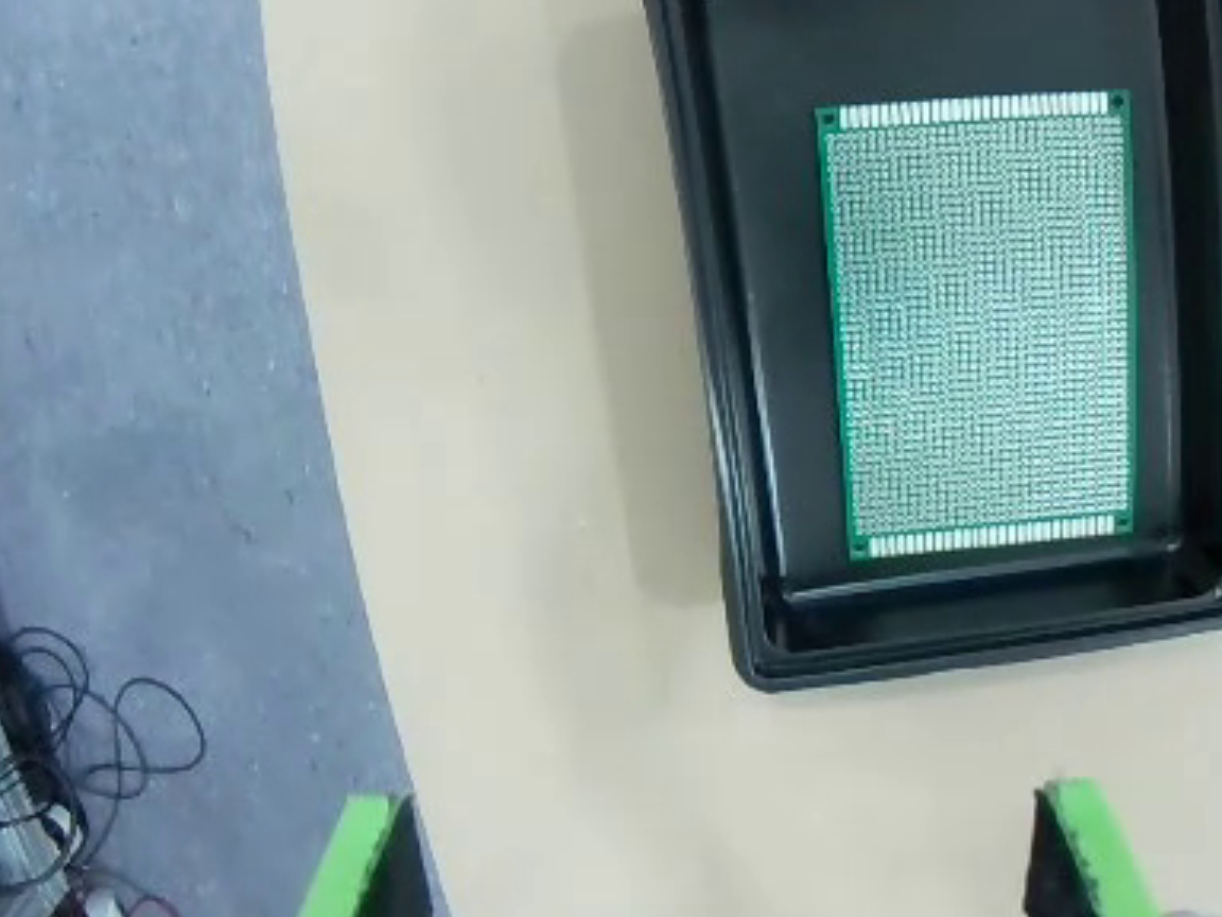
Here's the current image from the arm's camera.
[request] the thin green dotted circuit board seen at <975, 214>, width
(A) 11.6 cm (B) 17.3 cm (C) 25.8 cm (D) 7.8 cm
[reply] D
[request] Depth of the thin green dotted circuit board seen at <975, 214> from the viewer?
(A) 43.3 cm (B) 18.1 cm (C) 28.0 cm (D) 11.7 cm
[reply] C
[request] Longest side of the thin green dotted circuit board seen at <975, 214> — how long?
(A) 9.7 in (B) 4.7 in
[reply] B
